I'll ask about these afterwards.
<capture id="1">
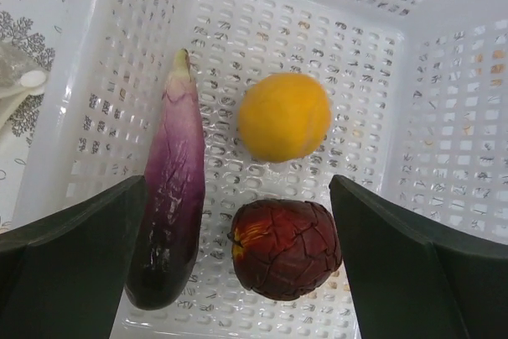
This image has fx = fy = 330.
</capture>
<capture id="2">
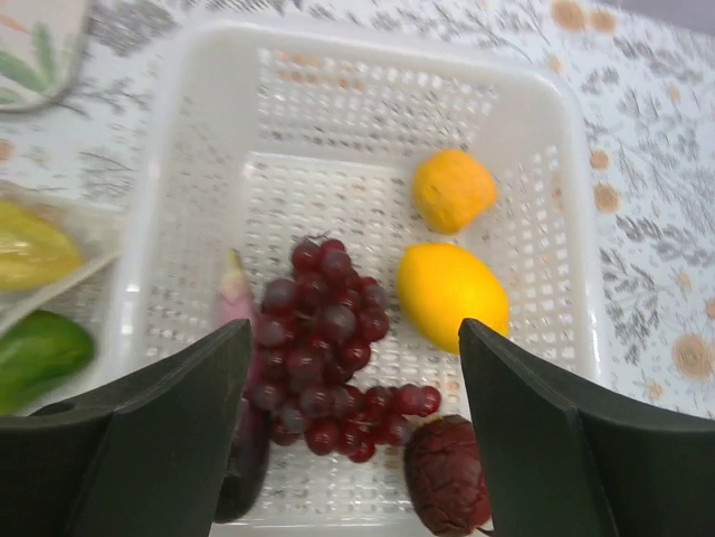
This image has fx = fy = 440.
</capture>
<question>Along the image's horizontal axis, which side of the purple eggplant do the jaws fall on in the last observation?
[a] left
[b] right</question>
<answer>b</answer>
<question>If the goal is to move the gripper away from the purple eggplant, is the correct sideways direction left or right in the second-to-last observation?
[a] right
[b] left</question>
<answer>a</answer>
